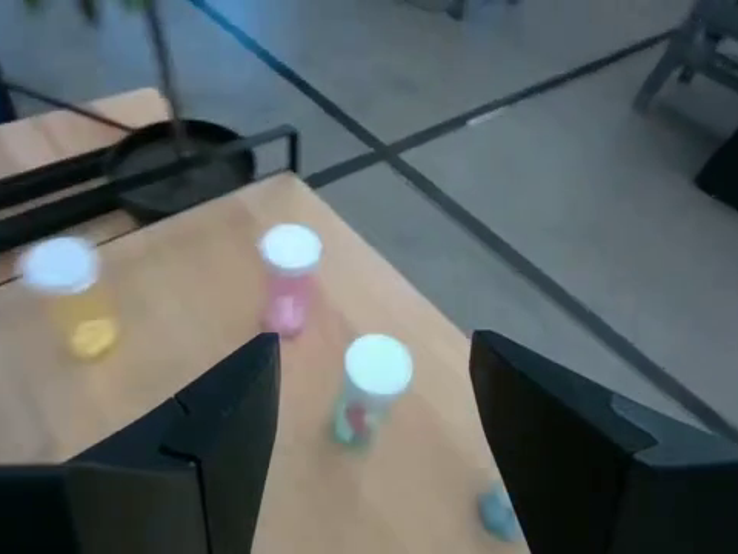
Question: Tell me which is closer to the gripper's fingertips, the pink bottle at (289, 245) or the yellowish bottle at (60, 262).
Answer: the pink bottle

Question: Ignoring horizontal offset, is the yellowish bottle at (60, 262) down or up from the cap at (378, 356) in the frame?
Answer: up

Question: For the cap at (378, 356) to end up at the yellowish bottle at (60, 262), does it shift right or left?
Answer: left

